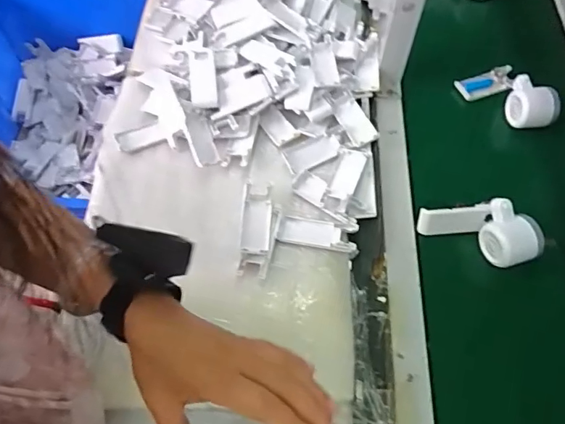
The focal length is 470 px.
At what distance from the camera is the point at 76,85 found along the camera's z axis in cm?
101.9

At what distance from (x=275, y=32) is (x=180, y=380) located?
59.4 cm

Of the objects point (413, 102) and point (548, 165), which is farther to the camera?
point (413, 102)

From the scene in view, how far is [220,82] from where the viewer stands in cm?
70.0

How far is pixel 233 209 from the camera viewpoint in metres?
0.640

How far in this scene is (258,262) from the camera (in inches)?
23.67

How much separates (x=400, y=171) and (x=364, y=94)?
0.469ft

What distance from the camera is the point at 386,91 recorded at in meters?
0.759

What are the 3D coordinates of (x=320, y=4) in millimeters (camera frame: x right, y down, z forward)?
(66, -356, 806)

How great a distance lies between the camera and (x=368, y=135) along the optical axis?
2.278 feet

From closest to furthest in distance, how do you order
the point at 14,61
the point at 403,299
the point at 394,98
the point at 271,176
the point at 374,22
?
the point at 403,299 → the point at 271,176 → the point at 394,98 → the point at 374,22 → the point at 14,61

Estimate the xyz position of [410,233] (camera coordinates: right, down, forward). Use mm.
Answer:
(167, 28, 623)

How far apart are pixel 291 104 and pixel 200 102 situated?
0.446 ft

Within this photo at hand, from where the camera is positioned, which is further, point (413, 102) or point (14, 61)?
point (14, 61)

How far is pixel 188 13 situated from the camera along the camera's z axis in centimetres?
81.4

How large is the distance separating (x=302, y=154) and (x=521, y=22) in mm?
505

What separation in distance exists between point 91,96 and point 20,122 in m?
0.165

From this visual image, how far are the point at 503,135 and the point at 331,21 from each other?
0.335 m

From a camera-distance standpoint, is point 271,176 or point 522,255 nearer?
point 522,255

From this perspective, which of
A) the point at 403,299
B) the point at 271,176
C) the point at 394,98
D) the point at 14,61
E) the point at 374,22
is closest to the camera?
the point at 403,299

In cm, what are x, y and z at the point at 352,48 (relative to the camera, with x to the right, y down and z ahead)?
(11.1, -25.9, 74.4)

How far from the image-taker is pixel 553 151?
724 mm

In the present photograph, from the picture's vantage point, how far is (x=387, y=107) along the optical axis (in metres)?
0.738
